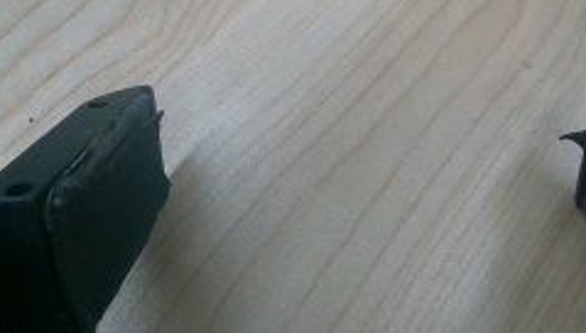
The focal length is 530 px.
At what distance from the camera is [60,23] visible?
0.389 ft

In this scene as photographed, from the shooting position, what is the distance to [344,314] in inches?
3.69

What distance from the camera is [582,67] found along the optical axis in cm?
10.7

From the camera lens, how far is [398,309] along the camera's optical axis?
9.4 centimetres

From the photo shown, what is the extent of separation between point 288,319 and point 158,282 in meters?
0.024

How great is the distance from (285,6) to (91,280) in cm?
7.1

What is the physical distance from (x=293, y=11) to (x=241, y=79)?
0.020m

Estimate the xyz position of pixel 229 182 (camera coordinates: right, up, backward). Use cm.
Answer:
(-1.2, -0.3, -10.3)

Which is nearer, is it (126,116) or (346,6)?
(126,116)

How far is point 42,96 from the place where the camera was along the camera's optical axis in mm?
112

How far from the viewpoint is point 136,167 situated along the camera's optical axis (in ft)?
0.279

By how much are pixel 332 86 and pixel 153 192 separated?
0.135 ft

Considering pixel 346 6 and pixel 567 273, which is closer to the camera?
pixel 567 273

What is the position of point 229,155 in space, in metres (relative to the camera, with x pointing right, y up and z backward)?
(-0.012, 0.002, -0.105)

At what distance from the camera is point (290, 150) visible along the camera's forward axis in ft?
0.344

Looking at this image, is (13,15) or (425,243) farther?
(13,15)

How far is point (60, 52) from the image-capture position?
11.6 cm

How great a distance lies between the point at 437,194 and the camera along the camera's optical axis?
0.100 m

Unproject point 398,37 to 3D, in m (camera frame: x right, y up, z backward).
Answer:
(0.023, 0.028, -0.112)
